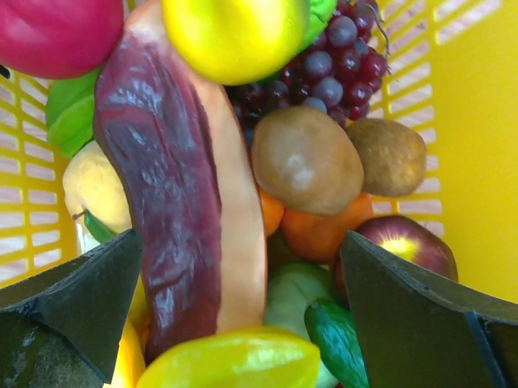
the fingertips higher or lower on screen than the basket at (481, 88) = lower
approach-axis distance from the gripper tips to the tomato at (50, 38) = 3 inches
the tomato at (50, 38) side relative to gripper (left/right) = left
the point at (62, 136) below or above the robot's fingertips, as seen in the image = above
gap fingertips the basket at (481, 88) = 6 inches
